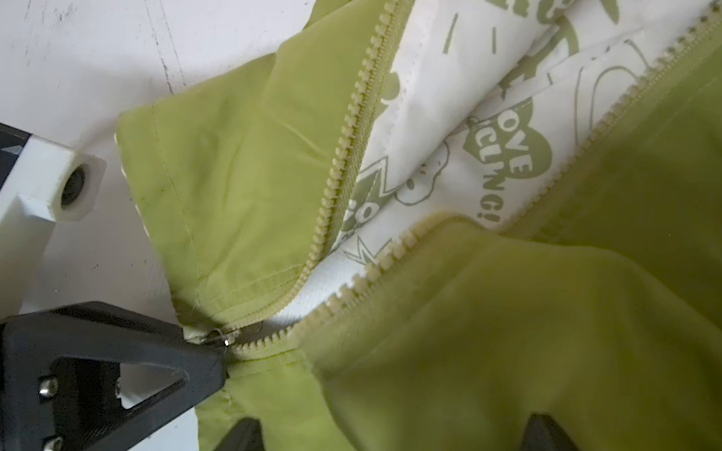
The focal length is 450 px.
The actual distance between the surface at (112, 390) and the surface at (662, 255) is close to 9.1 inches.
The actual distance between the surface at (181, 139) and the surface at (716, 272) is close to 7.9 inches.
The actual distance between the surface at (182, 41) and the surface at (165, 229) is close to 4.7 inches.
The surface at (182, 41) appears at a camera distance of 10.4 inches.
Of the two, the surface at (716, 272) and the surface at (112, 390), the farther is the surface at (112, 390).
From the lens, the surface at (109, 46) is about 11.8 inches away.
